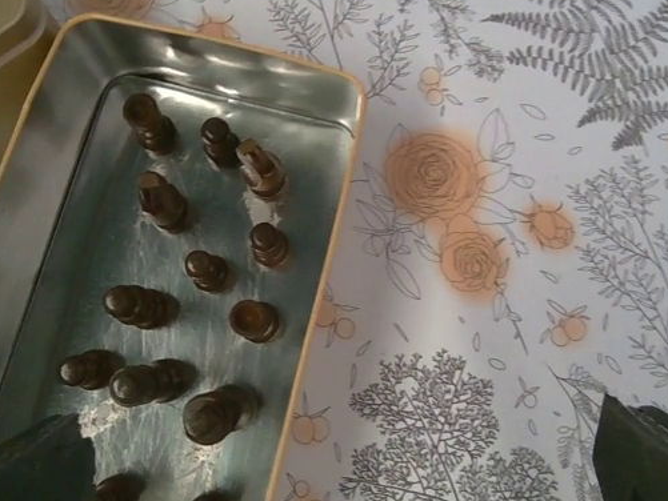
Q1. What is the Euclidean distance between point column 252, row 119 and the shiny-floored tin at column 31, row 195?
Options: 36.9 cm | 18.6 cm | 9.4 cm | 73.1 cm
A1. 9.4 cm

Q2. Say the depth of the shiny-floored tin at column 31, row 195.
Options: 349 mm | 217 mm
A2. 217 mm

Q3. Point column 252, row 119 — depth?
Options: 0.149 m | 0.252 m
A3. 0.252 m

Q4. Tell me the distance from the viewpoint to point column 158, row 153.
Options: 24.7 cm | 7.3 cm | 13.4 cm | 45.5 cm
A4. 24.7 cm

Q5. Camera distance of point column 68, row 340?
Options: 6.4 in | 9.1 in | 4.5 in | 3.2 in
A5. 9.1 in

